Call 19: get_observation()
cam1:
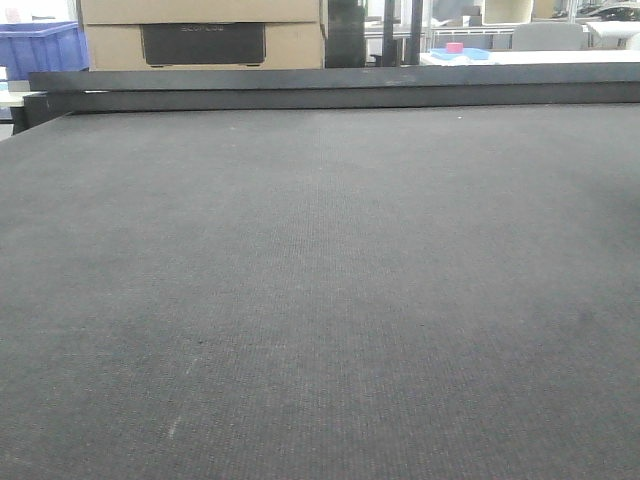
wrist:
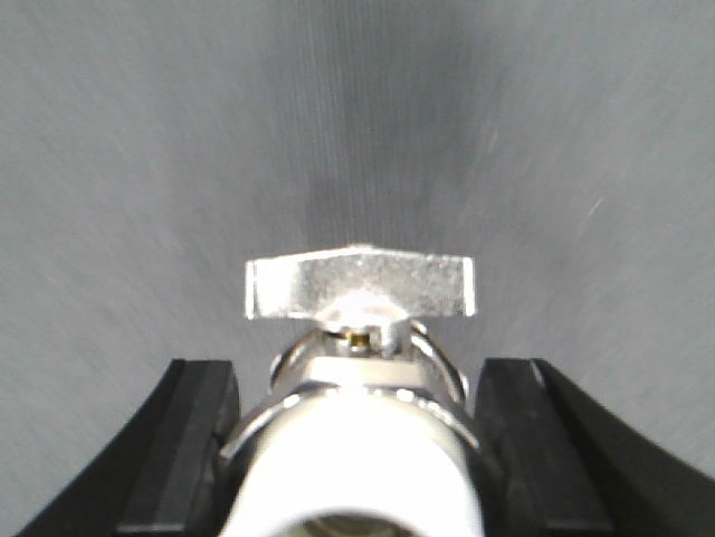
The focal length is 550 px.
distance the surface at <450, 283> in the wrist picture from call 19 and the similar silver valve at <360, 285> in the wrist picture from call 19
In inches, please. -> 0.9
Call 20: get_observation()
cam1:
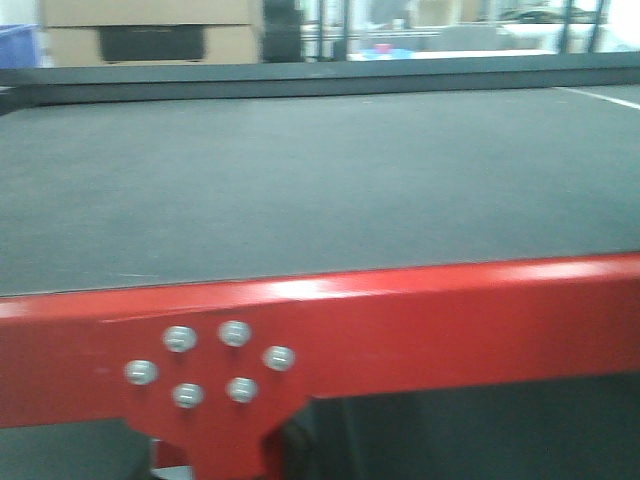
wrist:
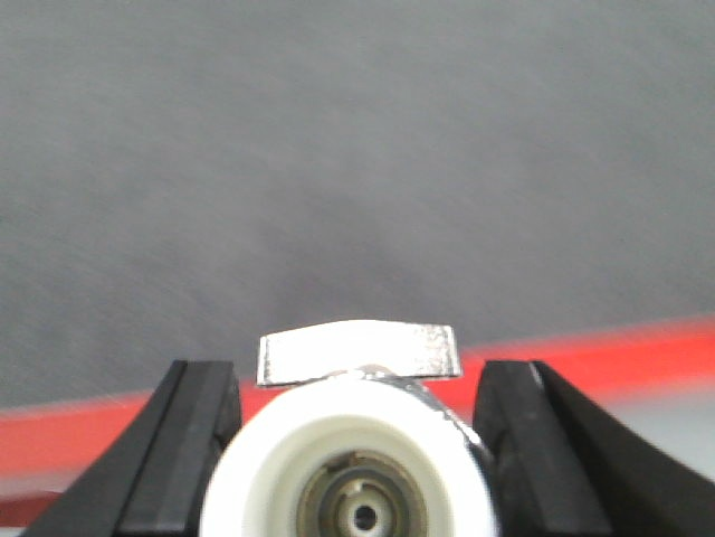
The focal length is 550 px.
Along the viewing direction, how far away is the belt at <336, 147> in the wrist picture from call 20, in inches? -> 17.9
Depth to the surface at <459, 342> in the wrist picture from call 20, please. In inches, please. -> 13.6
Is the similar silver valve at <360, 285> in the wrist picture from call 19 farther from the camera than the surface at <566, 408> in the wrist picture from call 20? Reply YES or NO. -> YES
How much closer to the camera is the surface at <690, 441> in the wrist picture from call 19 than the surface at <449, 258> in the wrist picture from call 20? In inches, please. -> 6.3
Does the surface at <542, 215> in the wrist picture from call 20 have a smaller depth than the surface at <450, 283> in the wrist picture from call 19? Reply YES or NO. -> NO
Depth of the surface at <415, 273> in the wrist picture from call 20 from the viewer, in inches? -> 14.9
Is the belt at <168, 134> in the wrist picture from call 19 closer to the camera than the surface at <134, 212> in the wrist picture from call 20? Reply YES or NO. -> YES
